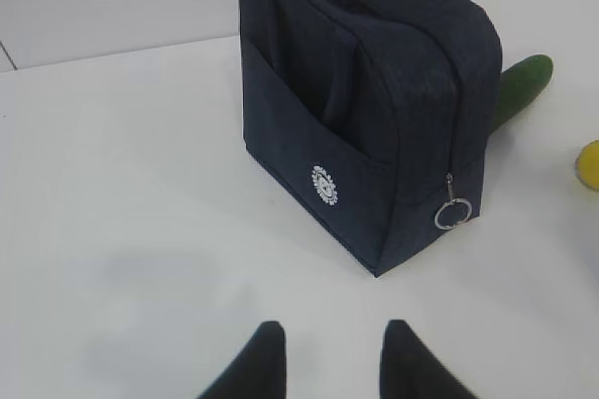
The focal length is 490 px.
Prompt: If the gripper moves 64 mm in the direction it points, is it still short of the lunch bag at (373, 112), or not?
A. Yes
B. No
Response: A. Yes

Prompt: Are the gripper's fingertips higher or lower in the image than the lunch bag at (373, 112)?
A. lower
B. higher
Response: A. lower

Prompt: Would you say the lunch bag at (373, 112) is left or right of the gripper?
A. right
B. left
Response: A. right

